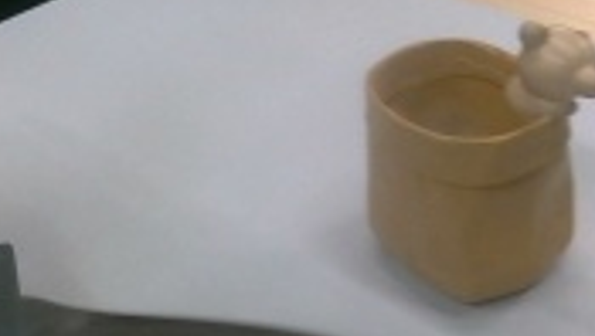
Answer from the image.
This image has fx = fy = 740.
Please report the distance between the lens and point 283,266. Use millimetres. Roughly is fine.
325 mm
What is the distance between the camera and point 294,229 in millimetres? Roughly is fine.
343 mm
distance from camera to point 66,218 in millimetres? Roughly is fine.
369 mm
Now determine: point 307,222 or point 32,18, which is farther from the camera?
point 32,18
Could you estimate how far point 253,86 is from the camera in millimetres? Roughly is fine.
445 mm
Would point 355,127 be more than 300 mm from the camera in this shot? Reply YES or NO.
YES
